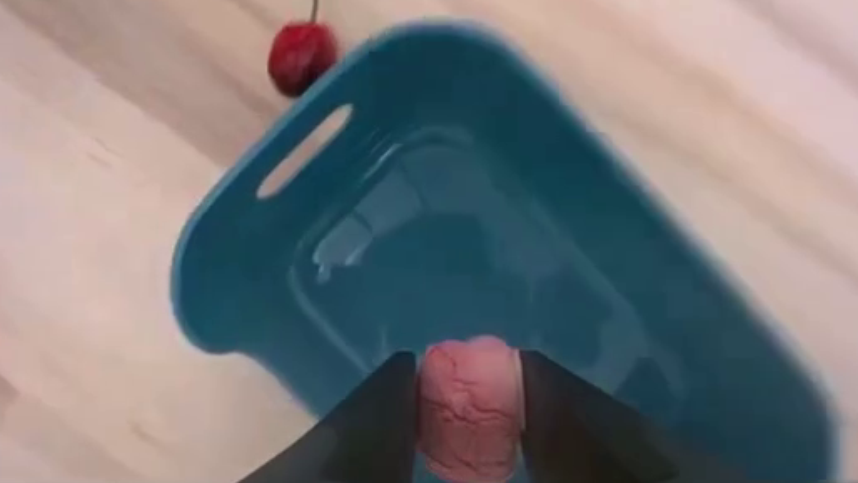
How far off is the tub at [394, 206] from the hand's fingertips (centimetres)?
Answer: Roughly 8.6 centimetres.
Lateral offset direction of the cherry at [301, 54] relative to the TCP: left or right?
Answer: Looks like left.
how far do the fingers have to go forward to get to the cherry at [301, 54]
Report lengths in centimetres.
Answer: 8.3 centimetres along the approach axis.
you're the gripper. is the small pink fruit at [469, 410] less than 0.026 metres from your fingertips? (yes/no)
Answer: Yes.
